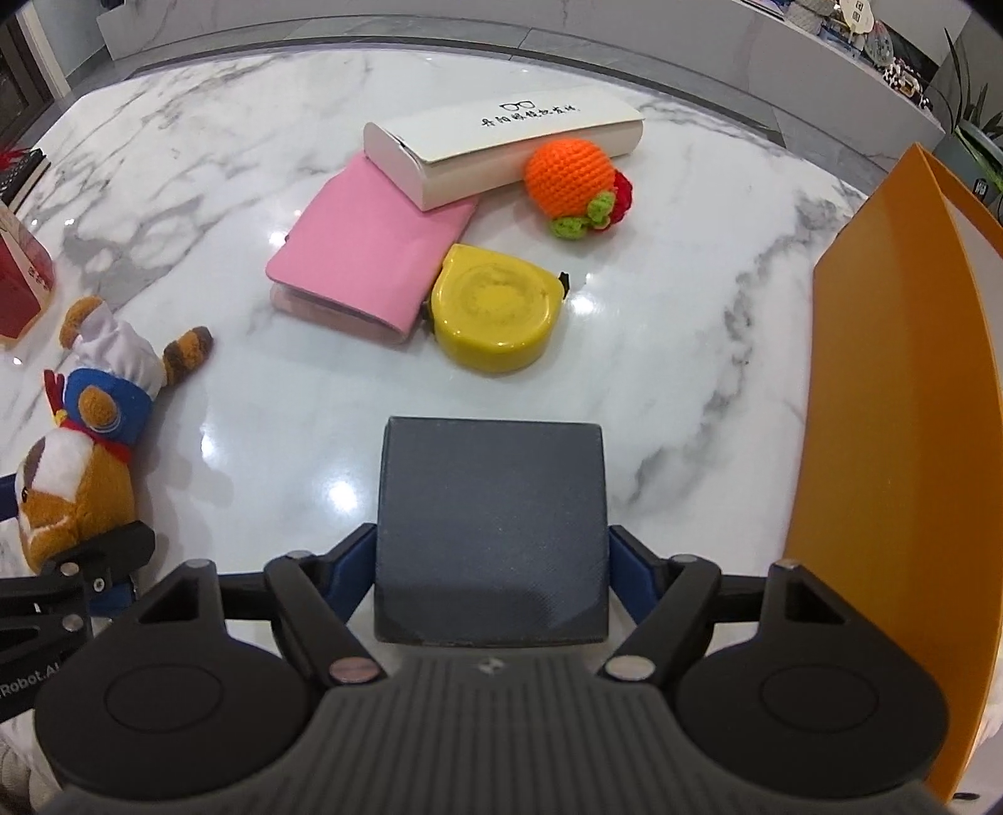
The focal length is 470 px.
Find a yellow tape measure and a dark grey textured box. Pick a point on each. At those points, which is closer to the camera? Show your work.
Yellow tape measure: pixel (496, 313), depth ~ 17.9 cm
Dark grey textured box: pixel (493, 520), depth ~ 12.1 cm
Comparison: 12.1 < 17.9
Closer: dark grey textured box
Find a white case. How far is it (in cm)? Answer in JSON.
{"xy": [502, 138], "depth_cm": 18.5}
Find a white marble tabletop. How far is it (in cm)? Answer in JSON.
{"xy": [690, 351], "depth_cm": 20.3}
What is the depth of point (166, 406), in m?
0.178
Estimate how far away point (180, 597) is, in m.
0.068
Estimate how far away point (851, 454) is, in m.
0.147
